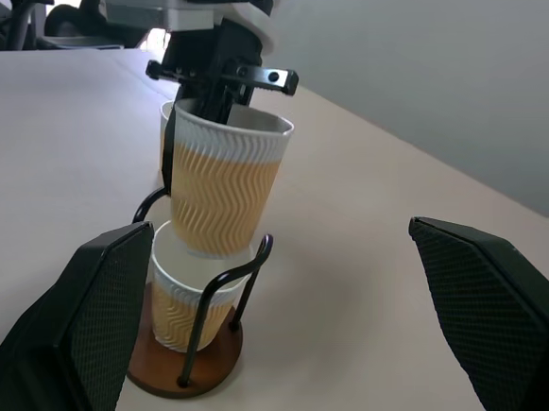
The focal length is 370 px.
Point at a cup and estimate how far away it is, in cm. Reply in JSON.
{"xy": [225, 169], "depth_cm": 20.0}
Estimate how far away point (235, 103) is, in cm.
23.4
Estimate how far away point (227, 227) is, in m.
0.223
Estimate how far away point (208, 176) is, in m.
0.203
